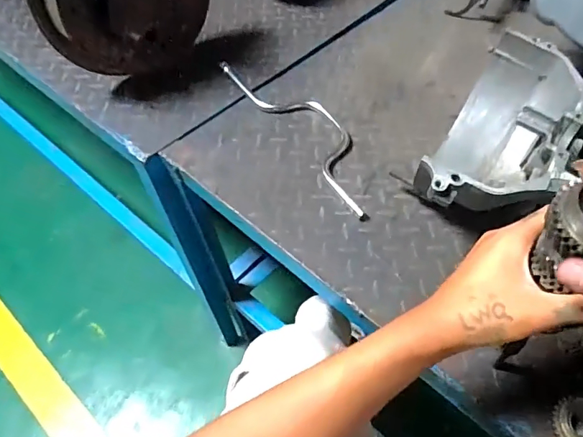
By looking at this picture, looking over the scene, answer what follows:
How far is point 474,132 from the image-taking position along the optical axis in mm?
632

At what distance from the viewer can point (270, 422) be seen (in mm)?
315

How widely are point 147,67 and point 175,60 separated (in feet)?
0.148

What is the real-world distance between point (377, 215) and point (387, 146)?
0.130m

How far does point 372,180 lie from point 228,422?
1.273 ft

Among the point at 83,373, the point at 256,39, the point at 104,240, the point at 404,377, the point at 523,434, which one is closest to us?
the point at 404,377

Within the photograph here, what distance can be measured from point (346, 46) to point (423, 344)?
0.605 metres

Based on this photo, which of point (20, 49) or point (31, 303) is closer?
point (20, 49)

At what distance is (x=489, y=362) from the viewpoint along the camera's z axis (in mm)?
463

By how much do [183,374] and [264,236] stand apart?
31.14 inches

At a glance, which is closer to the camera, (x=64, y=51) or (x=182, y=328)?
(x=64, y=51)

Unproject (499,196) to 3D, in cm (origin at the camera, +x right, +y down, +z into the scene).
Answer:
(21.7, -2.3, 45.9)

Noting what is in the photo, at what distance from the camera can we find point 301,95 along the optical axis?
28.29 inches

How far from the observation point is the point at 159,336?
1.248 metres

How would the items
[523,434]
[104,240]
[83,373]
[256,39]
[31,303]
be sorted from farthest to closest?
[104,240]
[31,303]
[83,373]
[256,39]
[523,434]

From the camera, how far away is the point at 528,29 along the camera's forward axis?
0.798 metres

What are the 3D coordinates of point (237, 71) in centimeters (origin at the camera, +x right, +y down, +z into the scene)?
(-8.6, -24.0, 75.8)

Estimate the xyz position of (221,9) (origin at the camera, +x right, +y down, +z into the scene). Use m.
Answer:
(-0.134, -0.406, 0.907)

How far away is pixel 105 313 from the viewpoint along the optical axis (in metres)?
1.321

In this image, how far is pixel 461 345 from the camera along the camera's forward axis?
12.41 inches

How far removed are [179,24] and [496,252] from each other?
0.601 metres

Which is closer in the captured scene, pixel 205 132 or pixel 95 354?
pixel 205 132

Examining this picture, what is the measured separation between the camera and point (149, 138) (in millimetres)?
687
